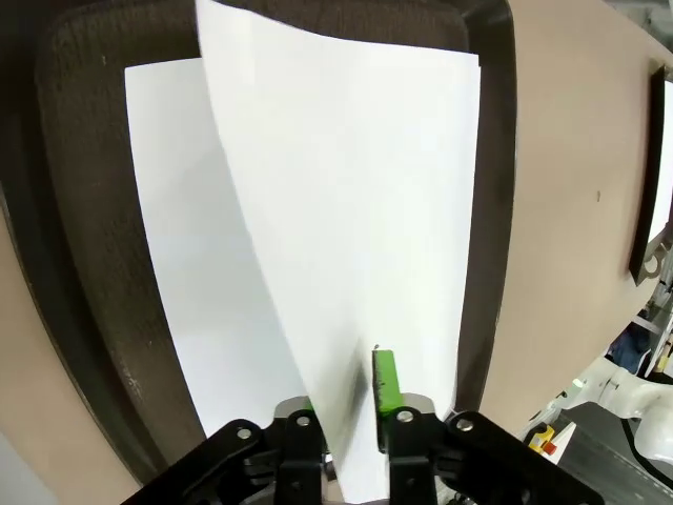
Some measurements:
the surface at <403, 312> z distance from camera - 26 centimetres
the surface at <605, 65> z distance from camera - 32 centimetres
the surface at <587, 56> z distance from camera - 30 centimetres
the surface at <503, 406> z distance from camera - 43 centimetres
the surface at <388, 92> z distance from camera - 20 centimetres
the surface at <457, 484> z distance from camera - 9 centimetres
